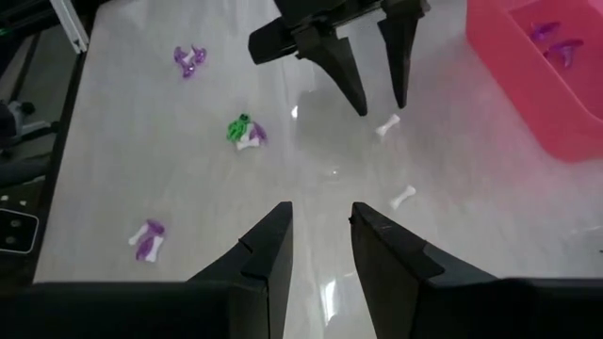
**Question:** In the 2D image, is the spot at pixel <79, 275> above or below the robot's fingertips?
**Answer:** Below

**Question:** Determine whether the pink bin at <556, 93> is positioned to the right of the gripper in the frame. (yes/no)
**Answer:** Yes

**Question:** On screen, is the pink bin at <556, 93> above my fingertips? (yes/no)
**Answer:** Yes

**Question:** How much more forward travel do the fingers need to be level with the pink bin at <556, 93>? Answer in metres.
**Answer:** 0.110 m

